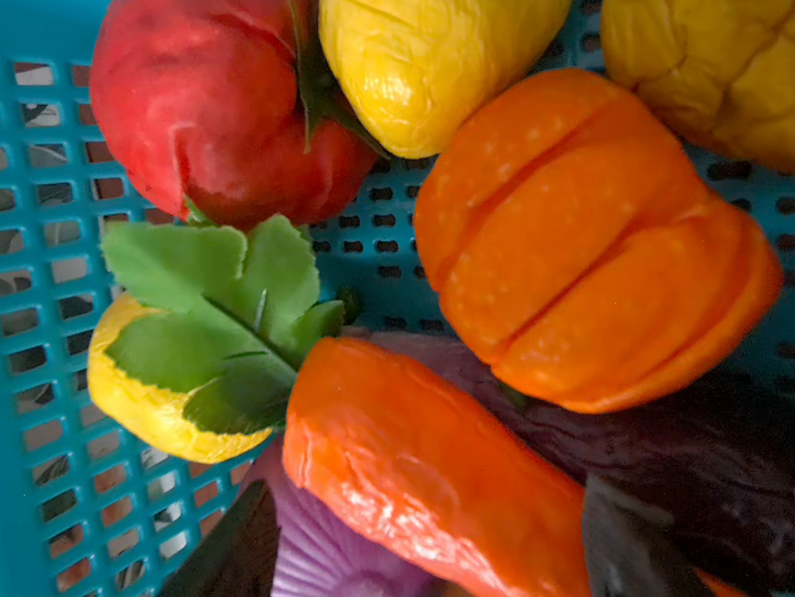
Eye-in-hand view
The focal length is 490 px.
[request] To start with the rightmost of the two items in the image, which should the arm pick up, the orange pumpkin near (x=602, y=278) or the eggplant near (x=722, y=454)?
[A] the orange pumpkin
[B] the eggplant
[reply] [B] the eggplant
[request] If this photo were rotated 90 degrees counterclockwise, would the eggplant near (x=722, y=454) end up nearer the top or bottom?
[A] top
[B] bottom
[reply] [A] top
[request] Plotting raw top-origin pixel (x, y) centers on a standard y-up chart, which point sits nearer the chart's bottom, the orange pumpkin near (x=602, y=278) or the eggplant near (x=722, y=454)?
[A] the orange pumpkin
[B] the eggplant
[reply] [A] the orange pumpkin
